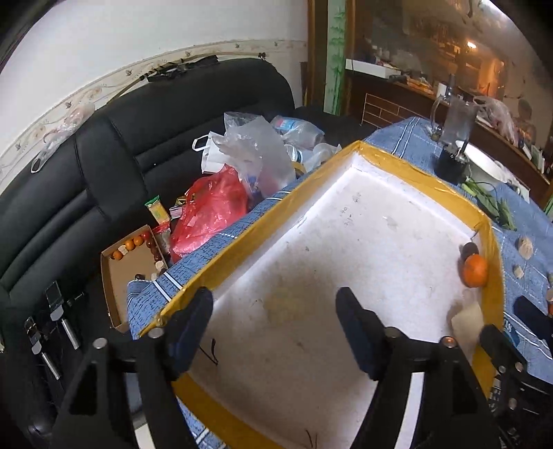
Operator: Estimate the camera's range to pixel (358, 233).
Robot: 19.9 cm
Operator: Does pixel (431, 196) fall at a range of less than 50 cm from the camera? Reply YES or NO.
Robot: YES
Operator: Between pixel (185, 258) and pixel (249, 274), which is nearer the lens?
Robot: pixel (249, 274)
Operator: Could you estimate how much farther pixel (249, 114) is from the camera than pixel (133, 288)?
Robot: 45.0 cm
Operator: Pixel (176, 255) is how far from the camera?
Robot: 46.1 cm
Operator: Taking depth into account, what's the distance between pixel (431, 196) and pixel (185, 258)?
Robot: 30.9 cm
